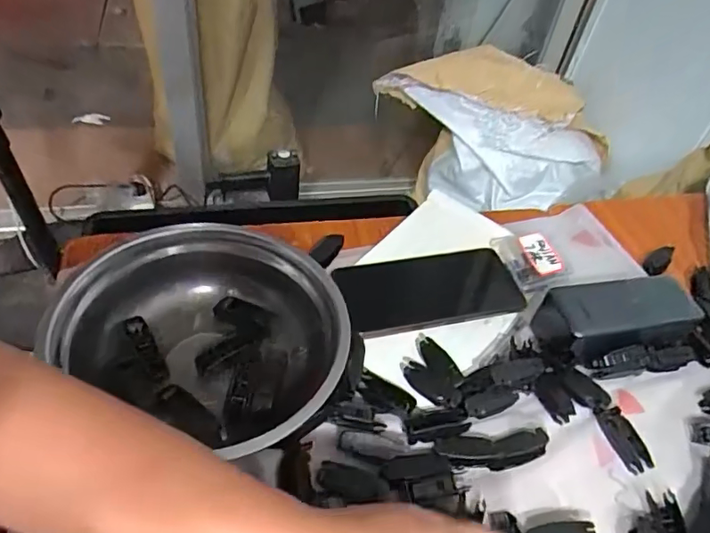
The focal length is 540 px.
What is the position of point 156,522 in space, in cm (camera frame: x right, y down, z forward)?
(-8.9, 11.5, 24.1)

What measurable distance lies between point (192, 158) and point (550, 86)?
0.927 meters

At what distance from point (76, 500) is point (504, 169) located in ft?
3.249

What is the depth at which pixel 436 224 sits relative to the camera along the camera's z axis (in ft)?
1.768

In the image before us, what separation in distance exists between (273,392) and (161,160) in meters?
1.281

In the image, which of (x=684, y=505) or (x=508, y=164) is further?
(x=508, y=164)

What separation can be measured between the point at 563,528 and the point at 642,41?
44.80 inches

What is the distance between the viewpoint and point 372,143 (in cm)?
140.2

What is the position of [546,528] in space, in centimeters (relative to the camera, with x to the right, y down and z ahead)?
(12.6, 17.3, 35.5)

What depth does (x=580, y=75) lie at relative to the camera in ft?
3.953

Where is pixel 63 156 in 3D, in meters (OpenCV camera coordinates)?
(-0.850, -0.321, 1.572)

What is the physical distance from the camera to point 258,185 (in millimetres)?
1194

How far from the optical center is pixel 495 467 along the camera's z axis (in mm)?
392

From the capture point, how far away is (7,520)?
25.4 cm

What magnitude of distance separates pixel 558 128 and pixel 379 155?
52.7 centimetres

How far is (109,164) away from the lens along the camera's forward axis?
5.198 feet

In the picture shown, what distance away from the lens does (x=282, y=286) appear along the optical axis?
0.448 meters

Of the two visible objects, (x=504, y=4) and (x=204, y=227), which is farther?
(x=504, y=4)

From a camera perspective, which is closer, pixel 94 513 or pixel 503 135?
pixel 94 513

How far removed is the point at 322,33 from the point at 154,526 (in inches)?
77.98

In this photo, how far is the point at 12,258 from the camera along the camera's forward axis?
115.3 centimetres

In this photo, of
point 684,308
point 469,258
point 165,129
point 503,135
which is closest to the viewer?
point 684,308

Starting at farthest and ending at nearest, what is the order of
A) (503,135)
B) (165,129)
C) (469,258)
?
1. (165,129)
2. (503,135)
3. (469,258)
